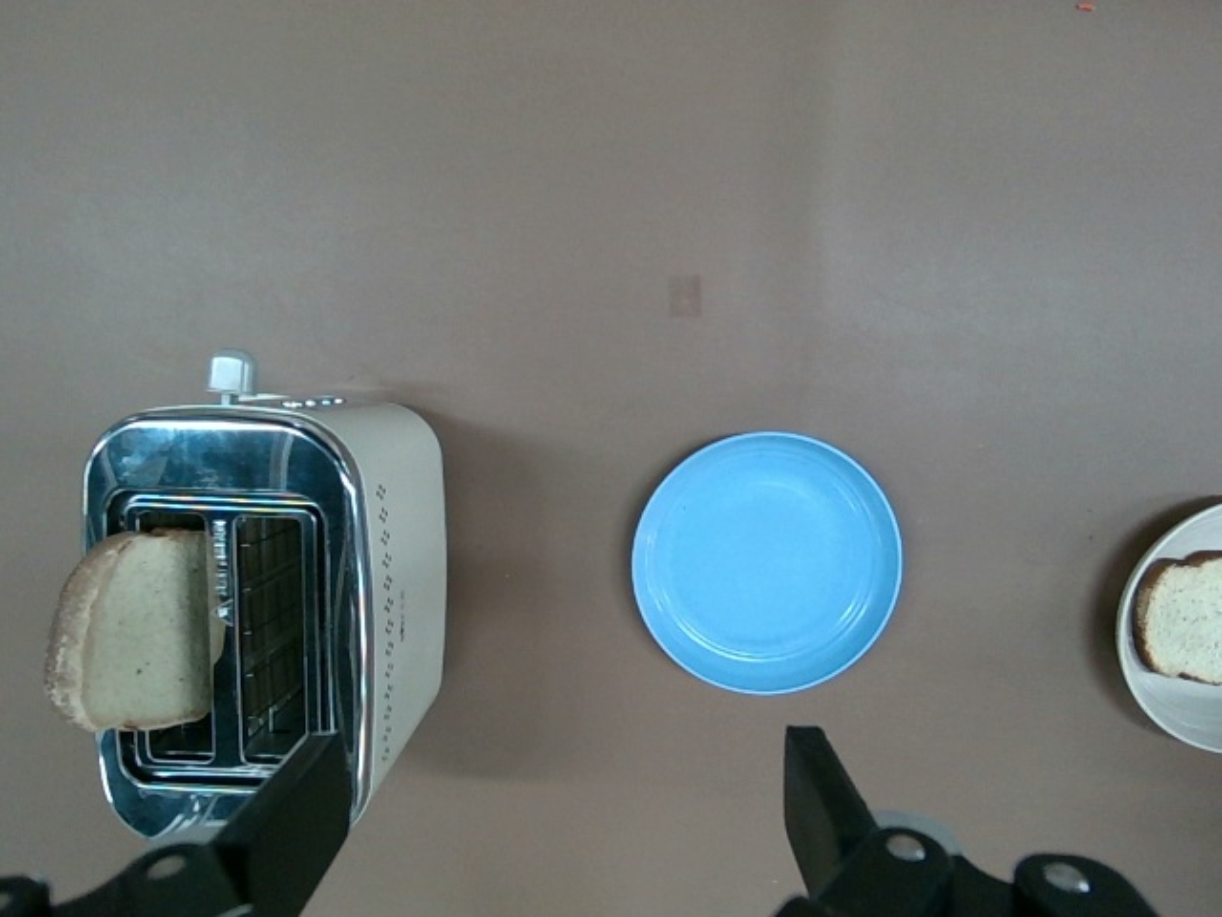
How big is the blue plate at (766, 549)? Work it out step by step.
Real size ~ 19.9 cm
Edge pixels: (632, 562), (900, 562)
Size in pixels = 900 - 632 = 268 px
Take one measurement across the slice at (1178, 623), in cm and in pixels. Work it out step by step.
Real size ~ 8.7 cm
Edge pixels: (1178, 562), (1178, 675)
Size in pixels = 675 - 562 = 113 px
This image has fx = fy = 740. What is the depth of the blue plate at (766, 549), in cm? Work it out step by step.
Distance = focal length * real size / size in pixels = 740 * 19.9 / 268 = 54.9 cm
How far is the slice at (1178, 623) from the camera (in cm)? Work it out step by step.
Distance = focal length * real size / size in pixels = 740 * 8.7 / 113 = 57.0 cm
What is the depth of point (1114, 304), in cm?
53.8
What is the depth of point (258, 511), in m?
0.381
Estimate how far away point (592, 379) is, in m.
0.554
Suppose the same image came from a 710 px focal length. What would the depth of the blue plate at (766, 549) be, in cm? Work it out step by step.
Distance = focal length * real size / size in pixels = 710 * 19.9 / 268 = 52.7 cm
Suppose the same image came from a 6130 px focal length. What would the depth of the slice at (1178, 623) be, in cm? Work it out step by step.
Distance = focal length * real size / size in pixels = 6130 * 8.7 / 113 = 472.0 cm
